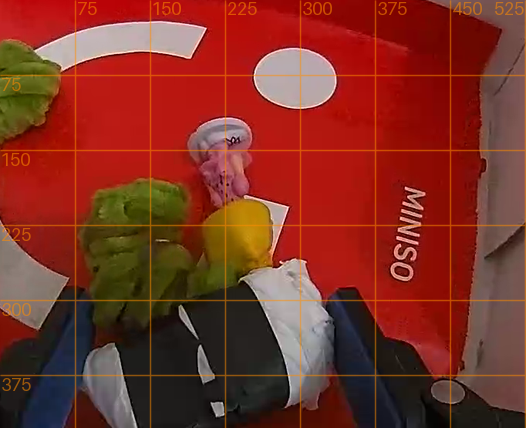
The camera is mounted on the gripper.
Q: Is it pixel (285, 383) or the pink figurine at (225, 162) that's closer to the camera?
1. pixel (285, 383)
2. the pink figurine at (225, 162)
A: 1
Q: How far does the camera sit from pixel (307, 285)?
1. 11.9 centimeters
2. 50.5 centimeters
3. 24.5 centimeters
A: 1
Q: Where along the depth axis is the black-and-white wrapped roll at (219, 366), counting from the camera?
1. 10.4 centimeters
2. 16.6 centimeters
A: 1
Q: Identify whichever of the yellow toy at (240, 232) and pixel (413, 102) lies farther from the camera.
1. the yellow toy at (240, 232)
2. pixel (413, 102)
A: 2
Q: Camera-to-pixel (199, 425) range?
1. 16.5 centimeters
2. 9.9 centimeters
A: 2
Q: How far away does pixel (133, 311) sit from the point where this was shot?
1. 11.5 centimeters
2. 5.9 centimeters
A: 1
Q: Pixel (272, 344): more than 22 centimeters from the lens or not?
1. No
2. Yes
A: 1
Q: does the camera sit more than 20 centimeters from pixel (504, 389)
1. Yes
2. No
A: 2
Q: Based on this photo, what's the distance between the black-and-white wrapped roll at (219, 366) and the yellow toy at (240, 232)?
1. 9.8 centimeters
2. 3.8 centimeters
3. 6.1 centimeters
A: 2
